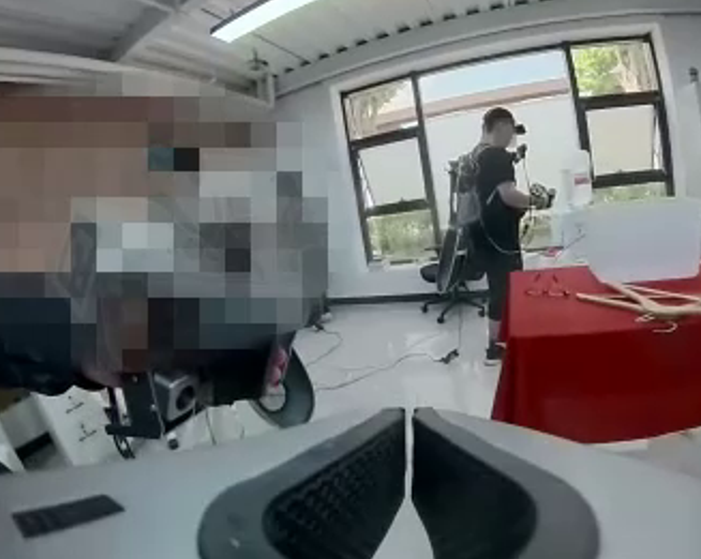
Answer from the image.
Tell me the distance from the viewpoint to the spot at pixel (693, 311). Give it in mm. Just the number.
502
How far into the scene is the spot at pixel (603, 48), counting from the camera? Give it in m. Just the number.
2.299
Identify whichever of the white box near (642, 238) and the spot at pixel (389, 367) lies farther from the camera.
spot at pixel (389, 367)
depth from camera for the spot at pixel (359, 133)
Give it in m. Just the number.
3.867
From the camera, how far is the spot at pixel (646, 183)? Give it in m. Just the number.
2.514
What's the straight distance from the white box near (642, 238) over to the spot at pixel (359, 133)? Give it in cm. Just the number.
365.1
